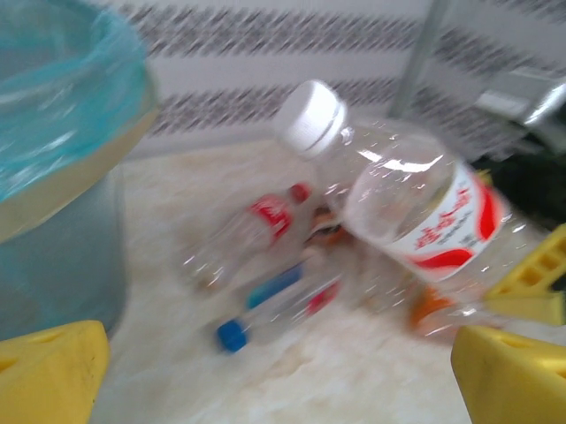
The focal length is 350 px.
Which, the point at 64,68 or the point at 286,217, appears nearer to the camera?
the point at 64,68

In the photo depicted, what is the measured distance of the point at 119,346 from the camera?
1.173 feet

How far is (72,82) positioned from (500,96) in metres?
0.23

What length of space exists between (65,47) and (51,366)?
31.2cm

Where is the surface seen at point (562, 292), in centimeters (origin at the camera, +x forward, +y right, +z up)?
(17.5, 14.5, -4.0)

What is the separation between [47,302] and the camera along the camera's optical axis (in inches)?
10.04

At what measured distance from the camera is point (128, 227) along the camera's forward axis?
0.48 m

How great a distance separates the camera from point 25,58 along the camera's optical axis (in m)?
0.31

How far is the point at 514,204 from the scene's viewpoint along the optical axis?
9.65 inches

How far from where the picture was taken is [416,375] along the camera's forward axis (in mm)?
388

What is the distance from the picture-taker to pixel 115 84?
0.22 metres

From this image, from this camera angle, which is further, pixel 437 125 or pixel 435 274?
pixel 437 125

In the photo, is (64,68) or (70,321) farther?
(70,321)

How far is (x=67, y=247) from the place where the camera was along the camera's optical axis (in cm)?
24.4

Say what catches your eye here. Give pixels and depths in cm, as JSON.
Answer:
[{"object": "blue-capped bottle", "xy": [279, 300], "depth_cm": 43.2}, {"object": "red-labelled bottle", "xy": [252, 225], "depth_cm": 44.7}]

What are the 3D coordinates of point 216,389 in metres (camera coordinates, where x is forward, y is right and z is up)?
(0.342, -0.060, -0.173)

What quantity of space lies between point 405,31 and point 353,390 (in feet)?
2.51

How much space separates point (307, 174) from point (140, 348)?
1.373ft
